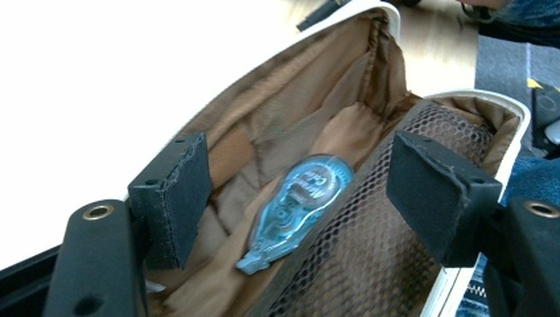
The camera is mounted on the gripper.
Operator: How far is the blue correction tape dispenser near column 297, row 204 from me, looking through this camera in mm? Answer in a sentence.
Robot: The range from the camera to the blue correction tape dispenser near column 297, row 204 is 184 mm.
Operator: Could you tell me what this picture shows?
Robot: A black two-jawed gripper is held over an open, brown-lined pouch with a mesh pocket and a translucent blue correction tape dispenser inside.
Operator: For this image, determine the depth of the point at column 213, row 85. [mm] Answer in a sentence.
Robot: The estimated depth of the point at column 213, row 85 from the camera is 246 mm.
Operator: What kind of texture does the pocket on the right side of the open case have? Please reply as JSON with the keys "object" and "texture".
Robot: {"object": "pocket", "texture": "mesh"}
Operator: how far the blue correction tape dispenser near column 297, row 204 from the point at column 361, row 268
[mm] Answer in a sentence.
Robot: As the crow flies, the blue correction tape dispenser near column 297, row 204 to the point at column 361, row 268 is 62 mm.
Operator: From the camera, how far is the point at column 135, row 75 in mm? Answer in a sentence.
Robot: The point at column 135, row 75 is at a depth of 243 mm.
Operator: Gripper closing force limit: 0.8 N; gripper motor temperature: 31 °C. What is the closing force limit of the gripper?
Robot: The gripper's closing force limit is 0.8 N.
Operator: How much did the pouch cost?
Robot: I can't tell its price from the photo.
